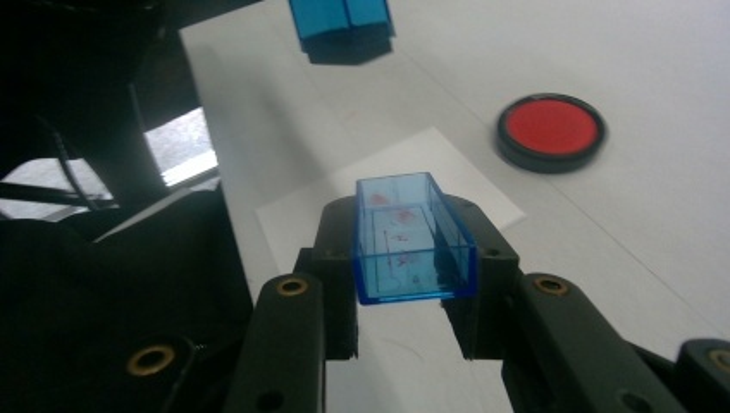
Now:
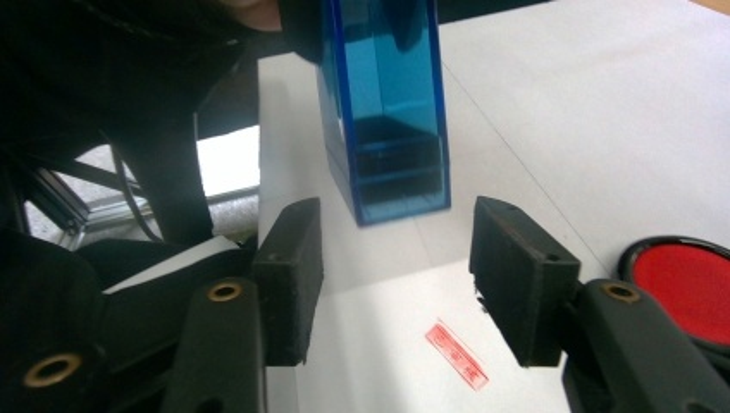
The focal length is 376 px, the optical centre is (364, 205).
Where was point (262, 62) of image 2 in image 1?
[185, 32]
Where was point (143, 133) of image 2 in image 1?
[86, 110]
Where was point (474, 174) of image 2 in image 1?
[389, 87]
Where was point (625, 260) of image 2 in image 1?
[503, 119]
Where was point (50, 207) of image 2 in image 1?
out of view
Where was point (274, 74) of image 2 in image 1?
[200, 41]
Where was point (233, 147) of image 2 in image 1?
[172, 139]
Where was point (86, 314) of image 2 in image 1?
[81, 257]
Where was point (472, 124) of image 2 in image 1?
hidden
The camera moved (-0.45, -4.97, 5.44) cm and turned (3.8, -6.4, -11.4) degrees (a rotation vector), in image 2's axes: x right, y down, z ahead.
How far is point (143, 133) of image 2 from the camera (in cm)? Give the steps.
In image 1: (86, 110)
Lens distortion: small
With the camera's turn undone = (86, 110) rotated by (-3.8, 6.4, 11.4) degrees = (169, 97)
Shift in y = 97 − 133 = -36 px
Pixels from centre = 97 − 205 = -108 px
Depth = (focal length × move down − pixels from centre × move ahead) ÷ shift = (376 × (-4.97) − (-108) × 5.44) ÷ (-36) = (-1868.72 − (-587.52)) ÷ (-36) = -1281.2 ÷ (-36) = 35.6 cm
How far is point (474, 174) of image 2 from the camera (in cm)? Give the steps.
In image 1: (389, 87)
Lens distortion: small
With the camera's turn undone = (389, 87) rotated by (-3.8, 6.4, 11.4) degrees = (451, 123)
Shift in y = 123 − 174 = -51 px
Pixels from centre = 123 − 205 = -82 px
Depth = (focal length × move down − pixels from centre × move ahead) ÷ shift = (376 × (-4.97) − (-82) × 5.44) ÷ (-51) = (-1868.72 − (-446.08)) ÷ (-51) = -1422.64 ÷ (-51) = 27.9 cm
